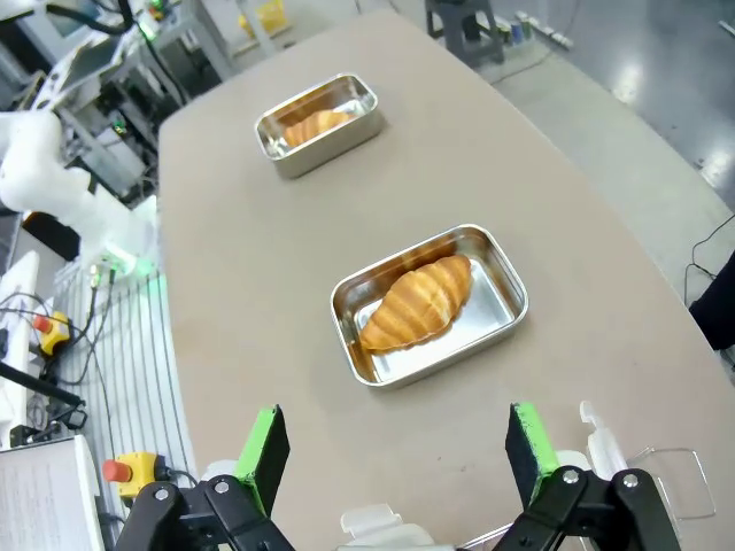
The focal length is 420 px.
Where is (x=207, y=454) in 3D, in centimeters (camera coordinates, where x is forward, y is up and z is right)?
(45.4, -20.5, -19.6)

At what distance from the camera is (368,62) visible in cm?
71.1

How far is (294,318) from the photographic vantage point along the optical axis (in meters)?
0.504

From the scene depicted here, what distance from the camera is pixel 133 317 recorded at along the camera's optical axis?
0.775 meters

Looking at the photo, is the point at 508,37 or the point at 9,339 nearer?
the point at 9,339

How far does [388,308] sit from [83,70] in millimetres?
2374

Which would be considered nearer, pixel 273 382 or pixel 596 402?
pixel 596 402

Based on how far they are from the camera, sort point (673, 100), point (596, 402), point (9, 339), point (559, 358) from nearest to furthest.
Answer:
point (596, 402)
point (559, 358)
point (9, 339)
point (673, 100)

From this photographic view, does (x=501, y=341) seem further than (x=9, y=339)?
No

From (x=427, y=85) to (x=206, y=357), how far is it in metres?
0.545

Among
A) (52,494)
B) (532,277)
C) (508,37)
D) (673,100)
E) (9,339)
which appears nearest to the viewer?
(532,277)

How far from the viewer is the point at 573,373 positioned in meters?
0.381

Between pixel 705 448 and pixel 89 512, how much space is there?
900mm

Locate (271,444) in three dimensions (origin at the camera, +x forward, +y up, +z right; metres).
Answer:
(0.120, -0.049, -0.030)

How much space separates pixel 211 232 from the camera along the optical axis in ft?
2.025

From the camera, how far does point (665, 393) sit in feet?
1.111

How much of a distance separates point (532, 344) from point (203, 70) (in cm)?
282.7

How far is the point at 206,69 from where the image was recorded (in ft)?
7.902

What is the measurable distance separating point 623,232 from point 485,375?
0.795 feet

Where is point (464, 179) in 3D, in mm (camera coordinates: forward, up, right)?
(525, 140, 128)

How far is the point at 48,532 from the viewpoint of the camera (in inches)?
19.98

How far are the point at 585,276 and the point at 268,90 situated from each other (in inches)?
26.82

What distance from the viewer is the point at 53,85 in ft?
5.820
